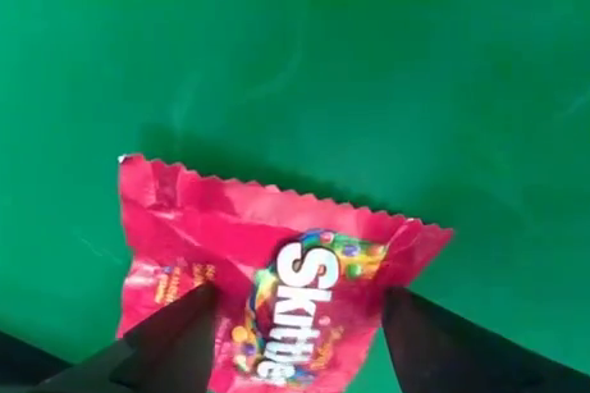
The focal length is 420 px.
on the wrist cam picture how far up or down is the packet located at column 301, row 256 from where the fingers aim
=> up: 1.8 centimeters
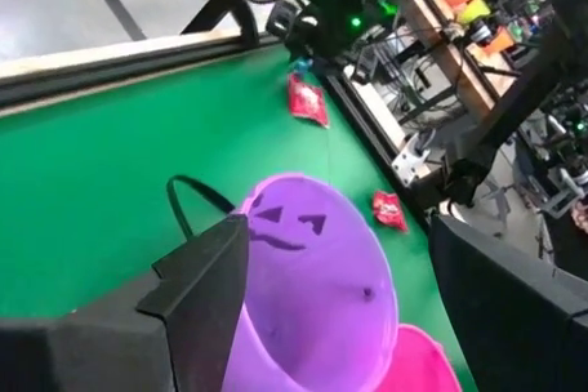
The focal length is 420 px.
on the wrist cam picture how far up or down is the purple bucket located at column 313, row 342 from where the fingers aim
=> down: 24.2 centimeters
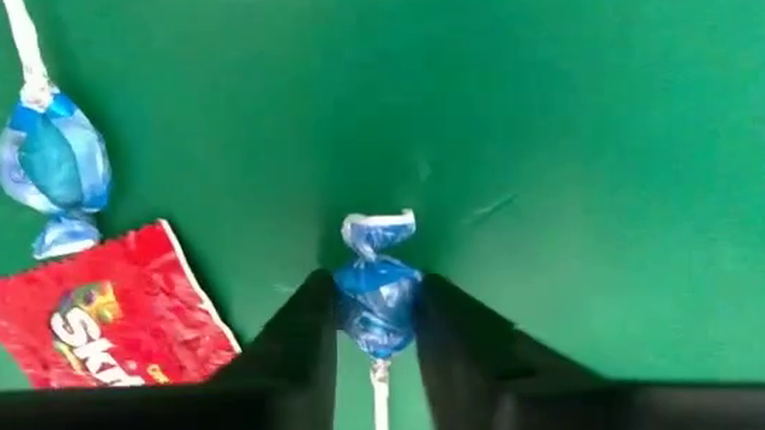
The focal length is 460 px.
on the wrist cam picture how far up or down is the red packet from where the fingers aim
=> down: 1.2 centimeters
